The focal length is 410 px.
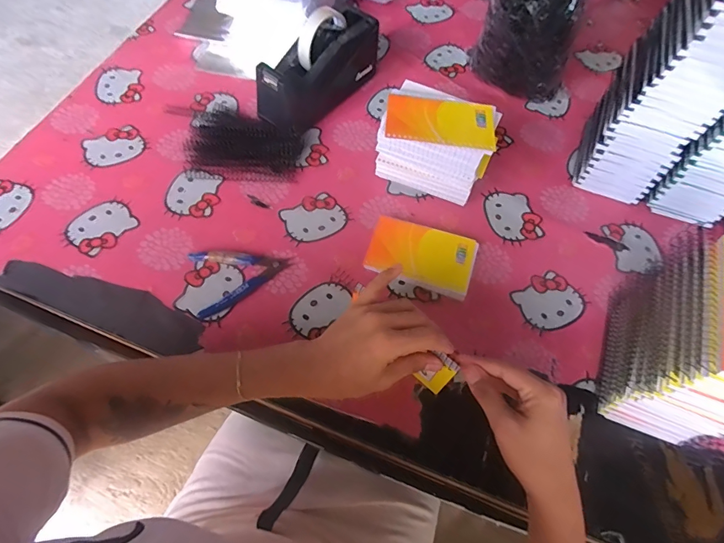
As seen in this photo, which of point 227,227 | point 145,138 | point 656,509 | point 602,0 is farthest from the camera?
point 602,0

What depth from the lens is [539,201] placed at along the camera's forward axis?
591 millimetres

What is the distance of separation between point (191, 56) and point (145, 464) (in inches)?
43.87

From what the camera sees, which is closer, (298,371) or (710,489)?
(298,371)

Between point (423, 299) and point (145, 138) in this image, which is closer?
point (423, 299)

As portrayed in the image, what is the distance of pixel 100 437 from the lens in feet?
1.148

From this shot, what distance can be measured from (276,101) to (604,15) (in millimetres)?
739

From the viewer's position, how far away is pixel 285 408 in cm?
44.1

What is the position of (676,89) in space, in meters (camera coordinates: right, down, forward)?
(0.340, -0.197, 0.456)

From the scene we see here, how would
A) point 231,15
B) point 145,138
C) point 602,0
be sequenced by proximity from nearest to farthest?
1. point 145,138
2. point 231,15
3. point 602,0

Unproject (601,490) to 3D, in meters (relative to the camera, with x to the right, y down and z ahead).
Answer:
(0.247, 0.226, 0.414)

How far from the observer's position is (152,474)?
1162mm

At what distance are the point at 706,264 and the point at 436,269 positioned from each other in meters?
0.258

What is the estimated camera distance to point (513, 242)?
0.555 metres

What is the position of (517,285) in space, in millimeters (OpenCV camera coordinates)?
(198, 18, 522)

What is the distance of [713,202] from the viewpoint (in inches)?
21.49

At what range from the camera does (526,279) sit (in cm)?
52.6

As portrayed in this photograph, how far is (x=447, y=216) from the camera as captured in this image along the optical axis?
566mm

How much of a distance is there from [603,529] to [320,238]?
17.44 inches

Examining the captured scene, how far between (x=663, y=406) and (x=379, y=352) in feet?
0.876

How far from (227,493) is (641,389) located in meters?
0.492

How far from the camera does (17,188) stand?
0.556m

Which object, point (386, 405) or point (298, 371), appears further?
point (386, 405)
